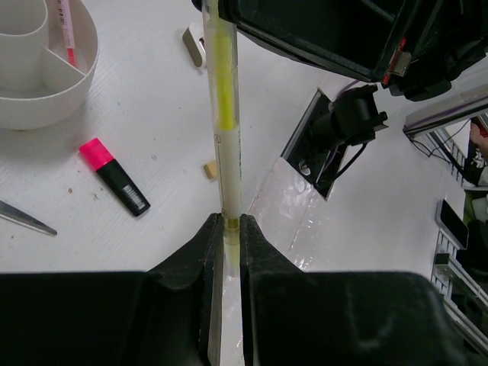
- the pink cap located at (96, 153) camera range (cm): 34.7
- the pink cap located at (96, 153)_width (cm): 2.6
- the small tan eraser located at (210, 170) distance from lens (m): 0.433
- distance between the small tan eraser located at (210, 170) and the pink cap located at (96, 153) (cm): 15.1
